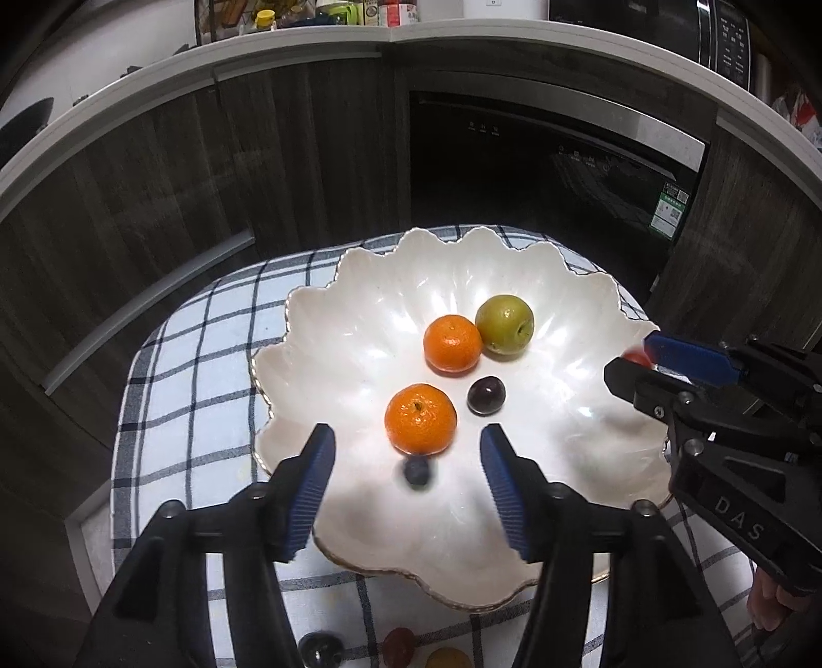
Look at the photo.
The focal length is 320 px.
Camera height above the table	20.8 centimetres
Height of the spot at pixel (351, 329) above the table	2.8 centimetres
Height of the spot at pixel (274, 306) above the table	0.0 centimetres
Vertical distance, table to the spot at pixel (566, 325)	3.0 centimetres
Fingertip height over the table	8.5 centimetres
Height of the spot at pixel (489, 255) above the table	5.5 centimetres
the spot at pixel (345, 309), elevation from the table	3.9 centimetres
